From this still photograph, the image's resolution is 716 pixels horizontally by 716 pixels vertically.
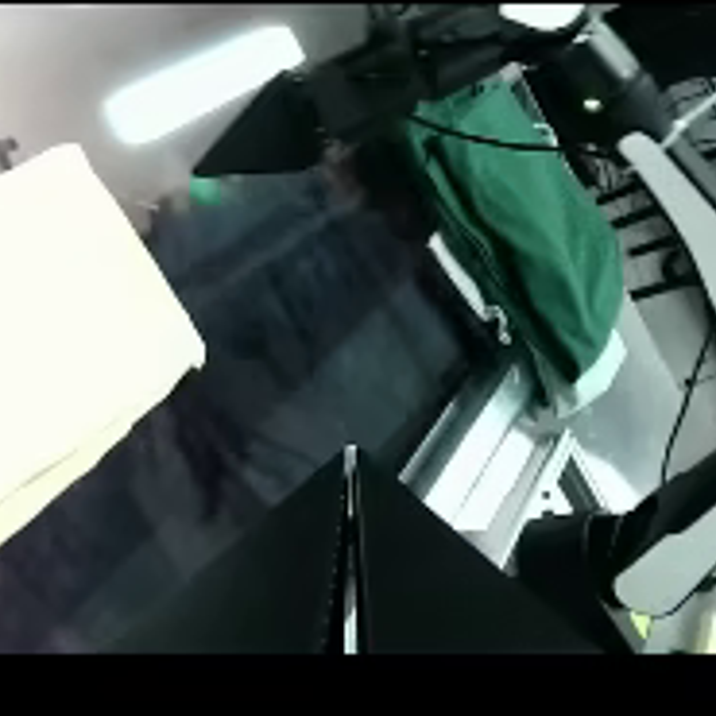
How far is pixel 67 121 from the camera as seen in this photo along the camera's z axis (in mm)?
613

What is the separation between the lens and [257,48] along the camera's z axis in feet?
2.57

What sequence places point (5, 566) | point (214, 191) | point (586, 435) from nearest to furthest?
point (5, 566) → point (214, 191) → point (586, 435)

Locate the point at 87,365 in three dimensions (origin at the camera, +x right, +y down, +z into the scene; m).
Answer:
(-0.167, 0.005, 0.572)

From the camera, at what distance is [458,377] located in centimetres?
90.2

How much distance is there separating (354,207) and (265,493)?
292 millimetres

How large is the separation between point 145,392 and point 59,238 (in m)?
0.11

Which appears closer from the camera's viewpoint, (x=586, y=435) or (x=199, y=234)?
(x=199, y=234)

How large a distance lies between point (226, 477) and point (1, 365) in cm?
18.0

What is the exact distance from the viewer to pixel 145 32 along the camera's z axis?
2.256 ft

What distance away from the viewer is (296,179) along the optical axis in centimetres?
78.0

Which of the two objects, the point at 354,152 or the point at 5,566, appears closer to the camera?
the point at 5,566

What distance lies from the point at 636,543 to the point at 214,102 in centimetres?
50.0

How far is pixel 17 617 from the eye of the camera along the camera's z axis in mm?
506

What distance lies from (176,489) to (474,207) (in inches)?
17.51

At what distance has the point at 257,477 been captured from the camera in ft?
2.19

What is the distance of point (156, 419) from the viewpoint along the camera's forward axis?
611 mm

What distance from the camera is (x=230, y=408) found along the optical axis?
0.66 meters

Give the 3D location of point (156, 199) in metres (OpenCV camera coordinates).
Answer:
(-0.143, -0.113, 0.658)

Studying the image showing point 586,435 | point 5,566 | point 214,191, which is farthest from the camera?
point 586,435

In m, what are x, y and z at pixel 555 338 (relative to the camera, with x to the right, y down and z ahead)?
(0.201, -0.020, 0.948)

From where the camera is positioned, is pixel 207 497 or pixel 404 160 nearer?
pixel 207 497

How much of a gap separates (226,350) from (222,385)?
0.089ft
